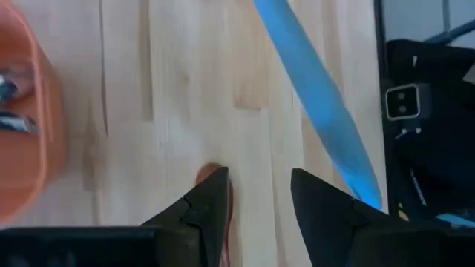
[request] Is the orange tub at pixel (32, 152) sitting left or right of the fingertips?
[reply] left
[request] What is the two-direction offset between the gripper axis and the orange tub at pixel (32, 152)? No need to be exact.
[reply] Move 0.19 m left and 0.03 m down.
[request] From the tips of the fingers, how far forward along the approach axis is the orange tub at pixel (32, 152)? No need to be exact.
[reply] 0.10 m ahead.
